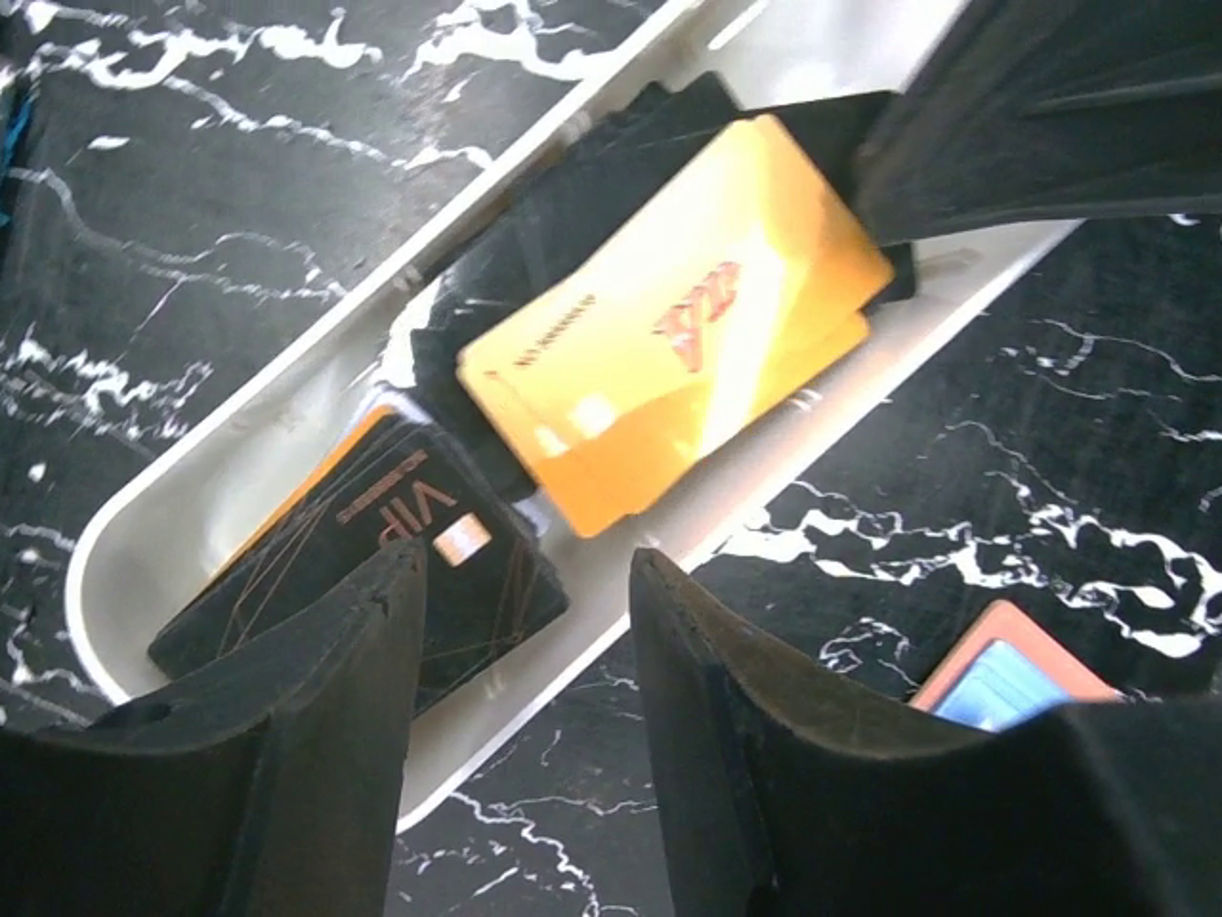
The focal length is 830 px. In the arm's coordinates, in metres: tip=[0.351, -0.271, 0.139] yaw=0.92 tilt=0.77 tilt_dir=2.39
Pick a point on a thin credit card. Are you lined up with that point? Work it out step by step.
Thin credit card: at (396, 488)
Spot straight below the gripper: (506, 518)
Error right in the image ≈ -0.026 m
Error up in the image ≈ 0.008 m
Image right, in the arm's axes = (cos(yaw), sin(yaw)) = (cos(0.92), sin(0.92)) = (0.606, 0.796)
Image up, in the arm's axes = (-sin(yaw), cos(yaw)) = (-0.796, 0.606)
Move = error right × image right + error up × image up = -0.026 × (0.606, 0.796) + 0.008 × (-0.796, 0.606) = (-0.022, -0.016) m
New position = tip + move = (0.351, -0.271) + (-0.022, -0.016) = (0.329, -0.287) m
Length of the move = √((-0.022)² + (-0.016)²) = 0.027 m
Lined up (within 0.02 m)? 0.027 ≥ 0.02, so no
